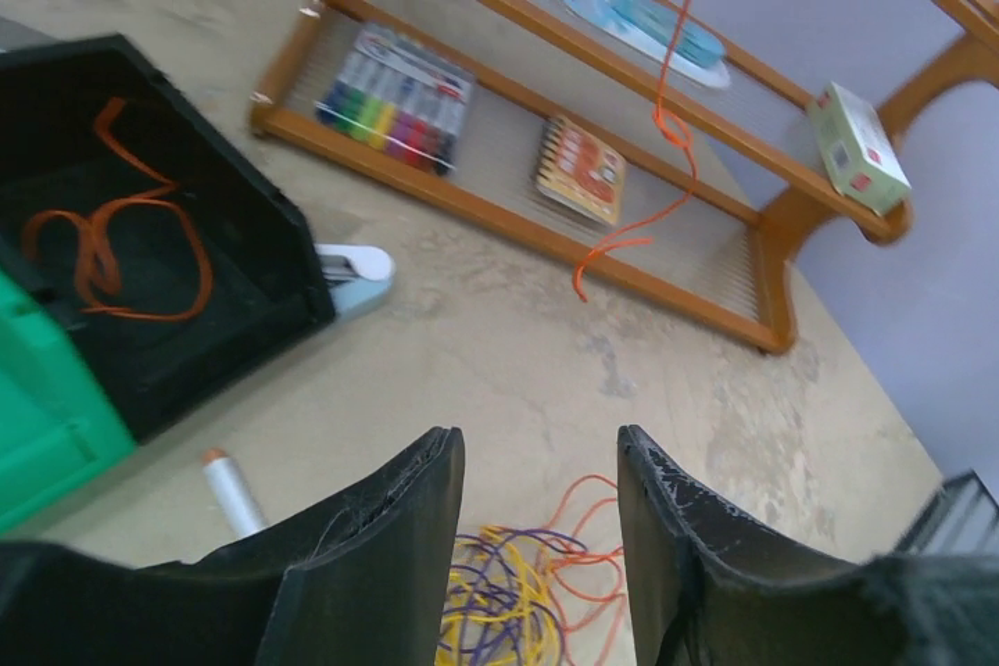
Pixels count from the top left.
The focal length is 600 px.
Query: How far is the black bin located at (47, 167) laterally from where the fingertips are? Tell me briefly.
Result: About 28.5cm to the left.
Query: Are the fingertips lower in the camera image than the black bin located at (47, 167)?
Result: Yes.
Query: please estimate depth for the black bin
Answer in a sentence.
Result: That's 33.1cm.
